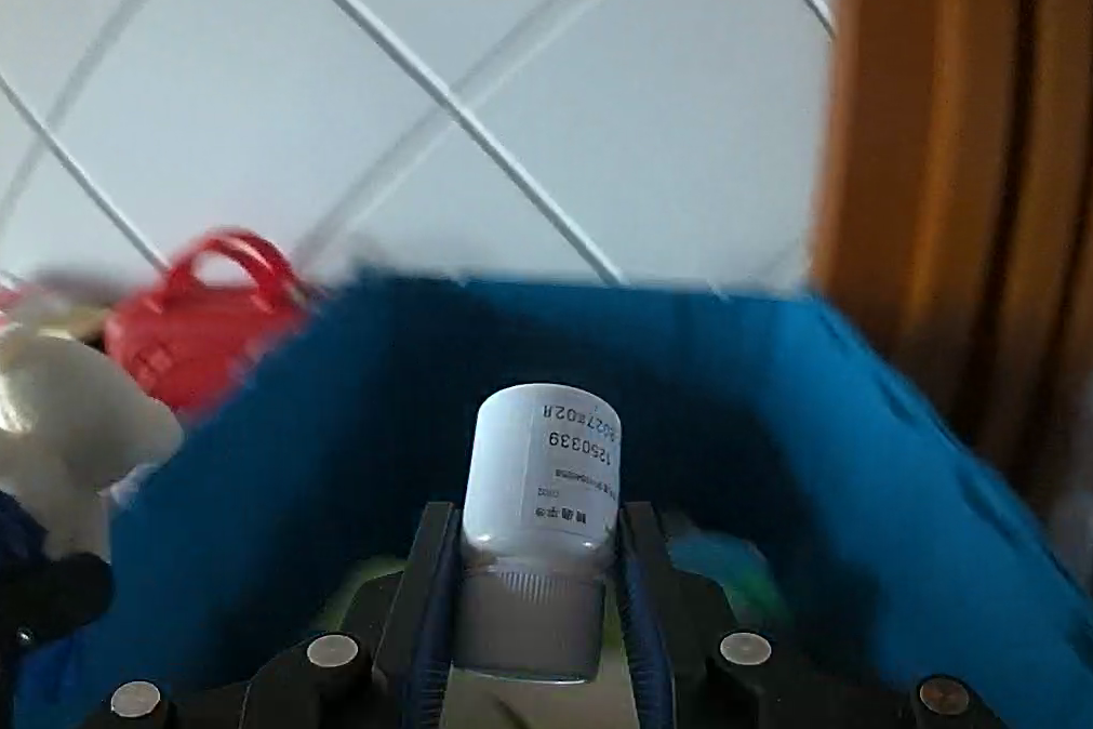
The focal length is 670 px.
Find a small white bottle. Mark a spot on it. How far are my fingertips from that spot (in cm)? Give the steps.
Where the fingertips would meet: at (544, 532), depth ≈ 12.9 cm
Small white bottle: at (545, 475), depth ≈ 11.6 cm
Forward = object depth - fingertip depth = 11.6 - 12.9 = -1.3 cm
Right of the fingertips ≈ 0.0 cm
Down from the fingertips ≈ -1.4 cm
Distance = sqrt(forward^2 + right^2 + down^2) = sqrt((-1.3)^2 + 0.0^2 + (-1.4)^2) = 1.9 cm
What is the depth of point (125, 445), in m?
0.160
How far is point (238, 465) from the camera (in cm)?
31.1
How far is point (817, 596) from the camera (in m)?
0.420
